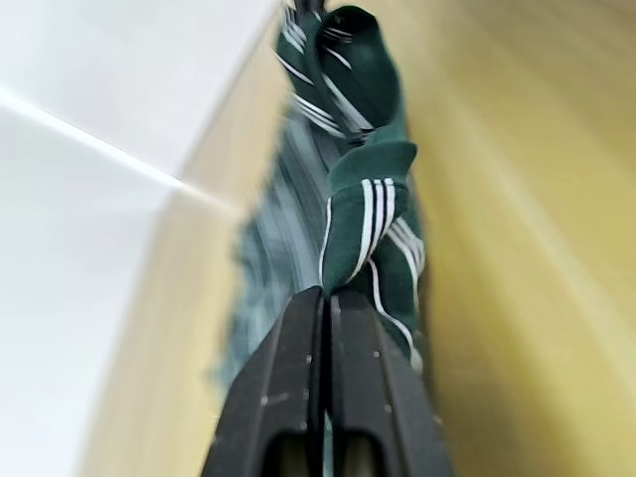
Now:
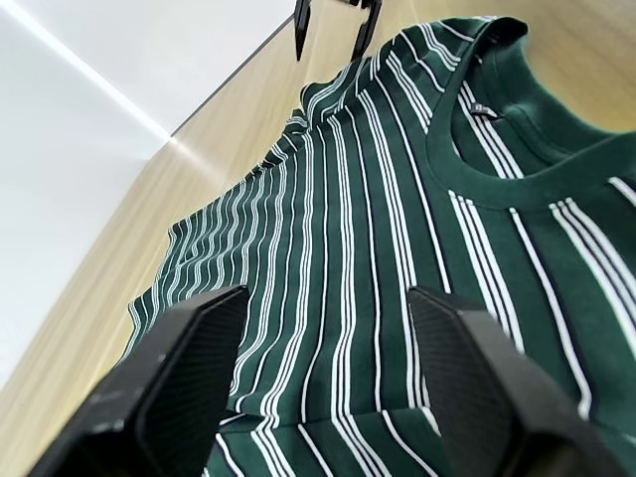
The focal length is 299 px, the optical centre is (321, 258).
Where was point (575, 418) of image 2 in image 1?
on the gripper
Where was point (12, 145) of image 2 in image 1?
[27, 226]
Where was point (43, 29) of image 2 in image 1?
[32, 105]
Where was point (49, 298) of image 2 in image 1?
[92, 367]
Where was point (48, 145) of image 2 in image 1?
[61, 217]
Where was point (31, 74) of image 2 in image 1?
[31, 152]
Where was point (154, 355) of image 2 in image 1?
on the gripper
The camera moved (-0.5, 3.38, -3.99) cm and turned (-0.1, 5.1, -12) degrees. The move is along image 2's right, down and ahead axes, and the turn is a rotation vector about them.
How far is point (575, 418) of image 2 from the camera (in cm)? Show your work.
Match in image 1: it moves with the camera, so can't triangulate
Estimated depth: about 4.7 cm
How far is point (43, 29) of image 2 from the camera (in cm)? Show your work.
Match in image 1: (32, 105)
Lens distortion: too large to triangulate
Estimated depth: about 74.7 cm
